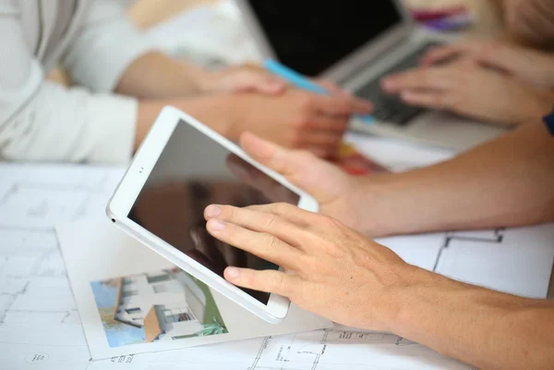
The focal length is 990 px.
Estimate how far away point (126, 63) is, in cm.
115.9
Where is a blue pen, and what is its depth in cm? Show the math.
Pixel: (303, 82)
Edges: (264, 62), (372, 121)
Size in the image = √((372 - 264)² + (121 - 62)²) = 123 px
Physical size ≈ 14.2 cm
Distance from the camera = focal length × physical size / size in the image = 990 × 14.2 / 123 = 114.3 cm
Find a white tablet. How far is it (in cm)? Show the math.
Pixel: (185, 196)
Edges: (148, 135), (284, 316)
Size in the image = √((284 - 148)² + (316 - 135)²) = 226 px
Physical size ≈ 18.9 cm
Distance from the camera = focal length × physical size / size in the image = 990 × 18.9 / 226 = 82.8 cm
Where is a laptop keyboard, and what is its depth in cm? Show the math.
Pixel: (393, 102)
Edges: (379, 120), (425, 43)
Size in the image = √((425 - 379)² + (120 - 43)²) = 90 px
Physical size ≈ 10.6 cm
Distance from the camera = focal length × physical size / size in the image = 990 × 10.6 / 90 = 116.6 cm
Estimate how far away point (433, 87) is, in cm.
114.2
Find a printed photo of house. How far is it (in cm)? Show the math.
Pixel: (156, 308)
Edges: (97, 305), (218, 310)
Size in the image = √((218 - 97)² + (310 - 305)²) = 121 px
Physical size ≈ 10.1 cm
Distance from the camera = focal length × physical size / size in the image = 990 × 10.1 / 121 = 82.6 cm
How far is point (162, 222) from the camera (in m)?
0.783
